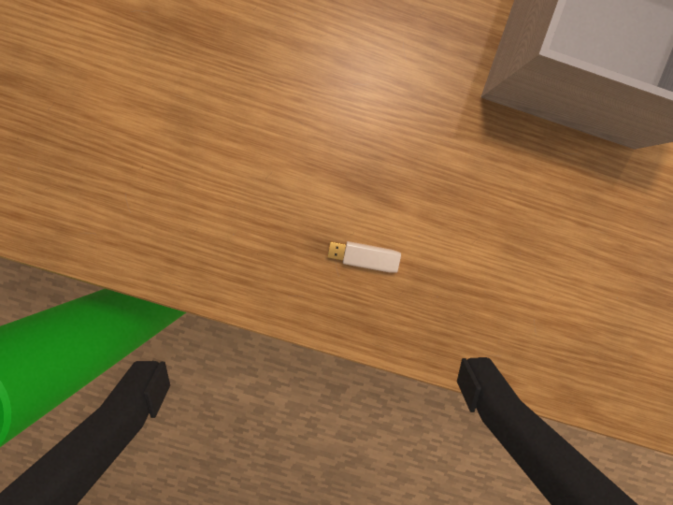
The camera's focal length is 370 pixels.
Q1. Could you estimate how far the plug is from the fingertips of the gripper in mm? Answer in JSON.
A1. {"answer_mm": 148}

Q2. Determine how far the end effector tips are from the bin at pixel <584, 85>. Give it in mm. Answer in JSON.
A2. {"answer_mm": 215}

Q3. Am I closer to the spot at pixel <475, 48> or to the spot at pixel <390, 270>? Answer in JSON.
A3. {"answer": "spot at pixel <390, 270>"}

Q4. Is the spot at pixel <571, 316> to your left, gripper-wise? Answer in JSON.
A4. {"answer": false}

